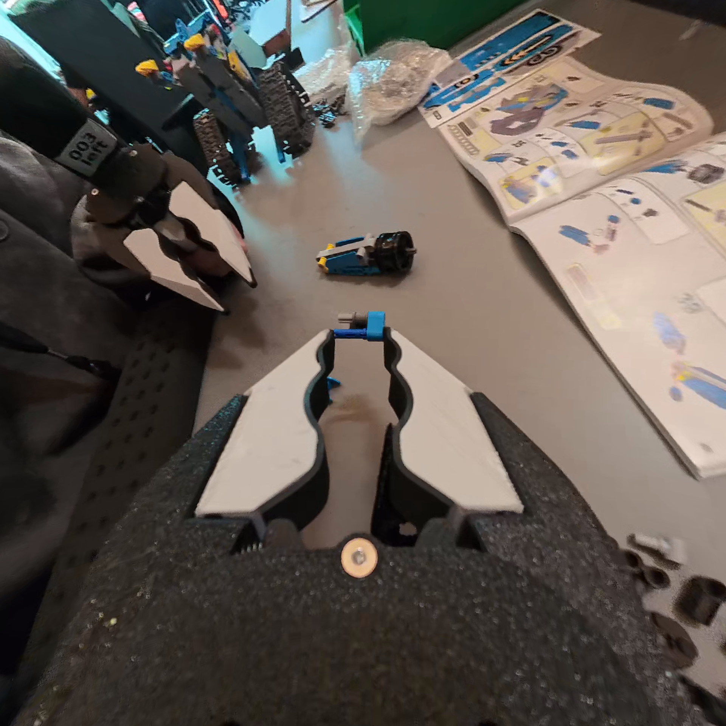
Less than 0.29 m from the camera: is that where the grey table at pixel (491,345) is? Return a boolean. -> true
Is point (598,124) located more distant from the camera compared to point (167,127)? Return a boolean. -> false
Find the distance between point (566,486) and the camera. Measure in meters. A rough figure will do. -> about 0.07 m
What's the camera's distance to point (160,118)? Measure in meters. A rough figure will do. -> about 0.99 m
Point (45,524) to the grey table at pixel (491,345), how far? Measure in meters. A rough figure will do. -> about 0.38 m
Does the camera see point (45,524) at a greater distance than point (509,612)? Return a boolean. -> true
